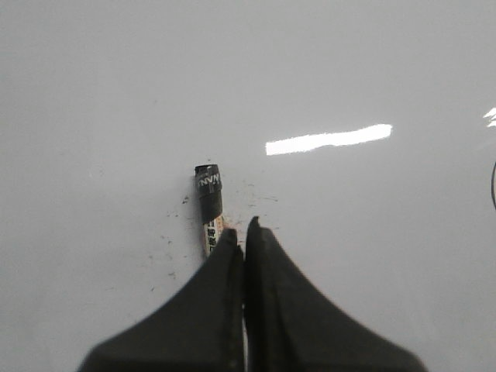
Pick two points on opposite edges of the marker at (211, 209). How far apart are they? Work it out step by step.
Real size ≈ 1.7 cm
Endpoints: (201, 211), (222, 208)
Size in the image = √((222 - 201)² + (211 - 208)²) = 21 px
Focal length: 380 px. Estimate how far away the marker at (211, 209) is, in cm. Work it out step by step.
Distance = focal length × real size / size in the image = 380 × 1.7 / 21 = 30.8 cm
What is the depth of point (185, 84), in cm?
33.2
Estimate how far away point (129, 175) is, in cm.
33.1
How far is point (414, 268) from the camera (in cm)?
33.9
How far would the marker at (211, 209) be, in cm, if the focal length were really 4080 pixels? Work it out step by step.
Distance = focal length × real size / size in the image = 4080 × 1.7 / 21 = 330.3 cm
